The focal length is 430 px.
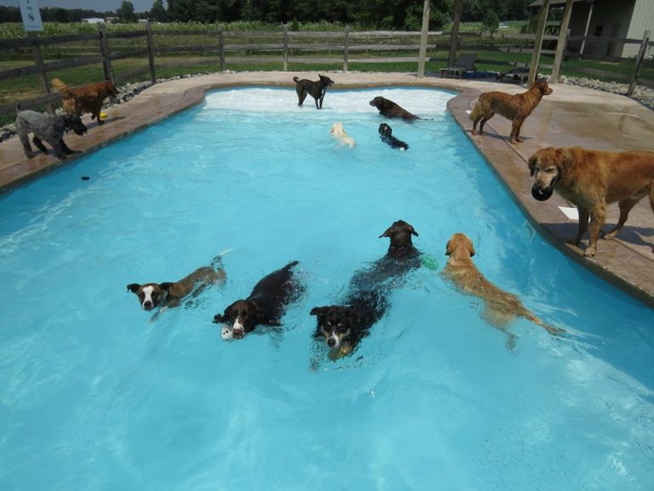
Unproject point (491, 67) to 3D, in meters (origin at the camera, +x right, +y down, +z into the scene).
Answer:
(8.82, -9.50, 23.25)

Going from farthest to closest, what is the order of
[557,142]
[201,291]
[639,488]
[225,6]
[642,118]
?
[225,6], [642,118], [557,142], [201,291], [639,488]

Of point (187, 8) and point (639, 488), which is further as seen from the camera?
point (187, 8)

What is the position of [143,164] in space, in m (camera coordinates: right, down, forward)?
(-4.06, -1.78, 9.62)

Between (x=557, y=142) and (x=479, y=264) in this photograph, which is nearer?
(x=479, y=264)

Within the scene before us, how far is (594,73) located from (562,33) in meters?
4.54

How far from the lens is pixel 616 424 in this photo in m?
3.71

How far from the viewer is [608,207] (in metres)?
6.18

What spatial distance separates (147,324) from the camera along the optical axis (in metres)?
4.99

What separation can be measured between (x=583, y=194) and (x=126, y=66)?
2328 cm

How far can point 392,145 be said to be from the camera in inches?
408

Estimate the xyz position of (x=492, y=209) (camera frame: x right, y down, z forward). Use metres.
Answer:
(2.88, -0.63, 7.55)

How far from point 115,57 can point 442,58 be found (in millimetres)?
21245

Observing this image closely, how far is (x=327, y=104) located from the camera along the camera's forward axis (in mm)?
14797

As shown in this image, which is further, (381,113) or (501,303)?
(381,113)

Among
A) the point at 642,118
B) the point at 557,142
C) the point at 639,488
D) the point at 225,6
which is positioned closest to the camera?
the point at 639,488

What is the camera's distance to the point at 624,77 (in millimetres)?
19016

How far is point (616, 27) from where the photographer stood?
2920cm

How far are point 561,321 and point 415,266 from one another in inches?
68.8

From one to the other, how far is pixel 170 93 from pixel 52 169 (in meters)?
7.73

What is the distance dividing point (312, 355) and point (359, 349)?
1.68ft

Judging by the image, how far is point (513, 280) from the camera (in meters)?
5.81

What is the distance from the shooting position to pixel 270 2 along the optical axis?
6812cm
